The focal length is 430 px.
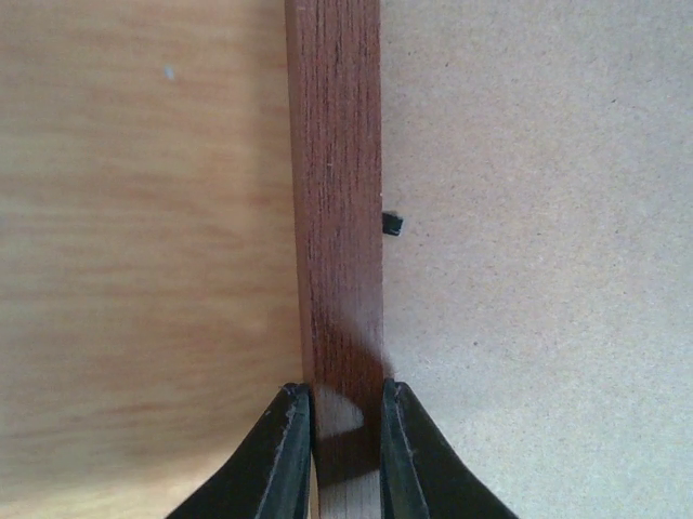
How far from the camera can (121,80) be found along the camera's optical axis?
79 millimetres

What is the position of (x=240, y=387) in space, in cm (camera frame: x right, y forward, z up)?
(-2.3, 9.6, -3.0)

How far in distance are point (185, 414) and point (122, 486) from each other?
0.070 feet

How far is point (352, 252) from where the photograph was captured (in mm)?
84

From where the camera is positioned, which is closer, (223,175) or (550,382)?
(223,175)

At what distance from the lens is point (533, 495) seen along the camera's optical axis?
0.120 metres

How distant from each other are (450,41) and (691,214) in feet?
0.276

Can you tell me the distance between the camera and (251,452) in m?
0.064

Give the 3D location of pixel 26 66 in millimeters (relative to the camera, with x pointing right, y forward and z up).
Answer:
(-56, 75, 34)

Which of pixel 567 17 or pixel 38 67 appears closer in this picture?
pixel 38 67

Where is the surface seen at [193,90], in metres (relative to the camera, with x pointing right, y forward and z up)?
(-0.029, 0.082, 0.032)

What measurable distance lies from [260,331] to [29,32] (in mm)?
70

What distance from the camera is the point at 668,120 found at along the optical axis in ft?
0.350

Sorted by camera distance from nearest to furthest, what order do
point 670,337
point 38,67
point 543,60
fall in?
point 38,67, point 543,60, point 670,337

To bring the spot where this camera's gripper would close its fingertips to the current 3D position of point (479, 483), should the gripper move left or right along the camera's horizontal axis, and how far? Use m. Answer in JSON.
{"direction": "right", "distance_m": 0.017}

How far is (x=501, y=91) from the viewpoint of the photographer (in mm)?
94

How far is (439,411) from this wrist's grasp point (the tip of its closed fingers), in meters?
0.027

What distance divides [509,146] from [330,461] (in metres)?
0.081

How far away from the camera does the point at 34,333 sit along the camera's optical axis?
8.3 centimetres

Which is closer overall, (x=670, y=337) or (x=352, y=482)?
(x=352, y=482)

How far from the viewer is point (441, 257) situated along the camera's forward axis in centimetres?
9.9

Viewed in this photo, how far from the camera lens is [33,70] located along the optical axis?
0.075 meters

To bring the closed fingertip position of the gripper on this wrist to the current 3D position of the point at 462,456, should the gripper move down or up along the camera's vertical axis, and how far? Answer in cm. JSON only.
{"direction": "down", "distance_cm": 2.0}

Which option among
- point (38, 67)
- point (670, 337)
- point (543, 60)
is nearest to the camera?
point (38, 67)

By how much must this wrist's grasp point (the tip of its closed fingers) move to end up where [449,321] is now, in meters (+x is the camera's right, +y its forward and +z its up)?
(0.025, 0.007, 0.018)

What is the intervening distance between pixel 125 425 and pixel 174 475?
17 mm

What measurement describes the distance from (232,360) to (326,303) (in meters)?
0.028
